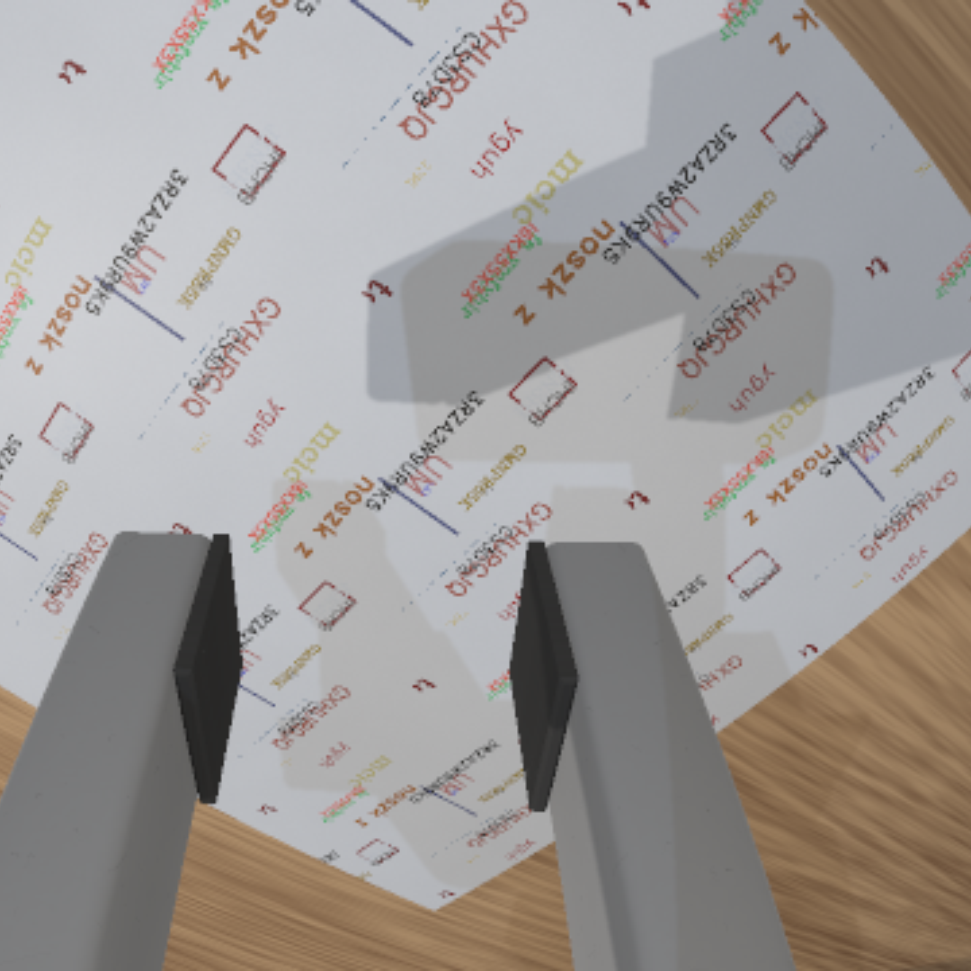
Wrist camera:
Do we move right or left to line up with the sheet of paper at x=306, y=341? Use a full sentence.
To reach the sheet of paper at x=306, y=341, the hand has to go left.
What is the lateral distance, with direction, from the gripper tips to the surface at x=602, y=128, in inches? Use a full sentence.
The arm's lateral step to align the jaws with the surface at x=602, y=128 is 1.3 in right.
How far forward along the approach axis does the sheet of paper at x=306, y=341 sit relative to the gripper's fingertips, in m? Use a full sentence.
Depth-wise, along the approach, the sheet of paper at x=306, y=341 lies in front of the fingers by 0.050 m.
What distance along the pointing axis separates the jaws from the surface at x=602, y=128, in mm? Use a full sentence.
Counting only the direction the gripper points, the surface at x=602, y=128 is ahead of the jaw tips by 48 mm.
